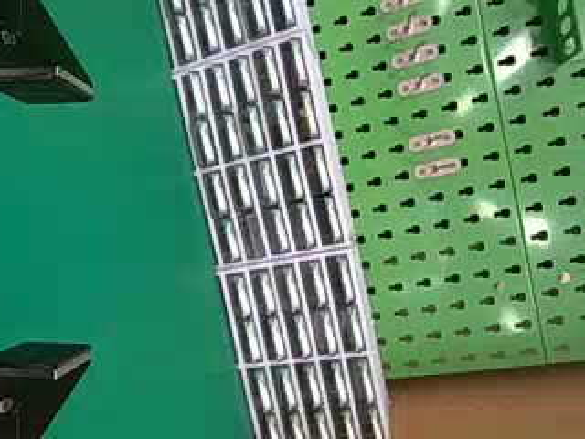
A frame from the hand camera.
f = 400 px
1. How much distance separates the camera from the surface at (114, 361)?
15.3 in.
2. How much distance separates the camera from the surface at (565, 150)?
26.2 in.
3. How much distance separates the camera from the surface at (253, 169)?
24.4 in.
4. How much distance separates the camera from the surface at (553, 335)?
27.4 in.
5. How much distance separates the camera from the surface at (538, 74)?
26.2 in.
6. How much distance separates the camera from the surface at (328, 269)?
24.0 in.
